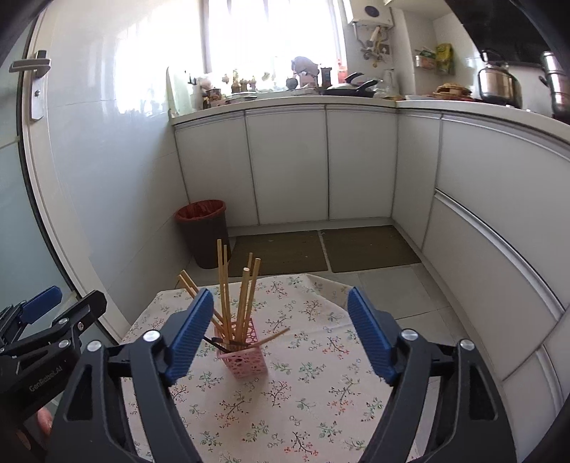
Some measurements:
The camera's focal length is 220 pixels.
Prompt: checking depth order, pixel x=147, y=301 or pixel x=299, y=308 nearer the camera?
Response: Checking pixel x=147, y=301 against pixel x=299, y=308, the one with less depth is pixel x=299, y=308.

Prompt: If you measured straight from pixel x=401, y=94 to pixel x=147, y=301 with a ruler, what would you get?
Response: The distance separating pixel x=401, y=94 and pixel x=147, y=301 is roughly 198.7 cm.

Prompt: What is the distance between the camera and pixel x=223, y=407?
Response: The range from the camera to pixel x=223, y=407 is 30.0 cm.

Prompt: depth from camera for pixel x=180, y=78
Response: From the viewpoint of this photo, pixel x=180, y=78 is 95.5 cm away.

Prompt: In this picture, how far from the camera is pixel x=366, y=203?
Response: From the lens, pixel x=366, y=203 is about 120.9 cm away.

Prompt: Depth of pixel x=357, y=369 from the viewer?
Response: By my estimate, pixel x=357, y=369 is 34.9 cm from the camera.

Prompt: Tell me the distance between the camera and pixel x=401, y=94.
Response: Pixel x=401, y=94 has a depth from the camera of 118.8 cm.

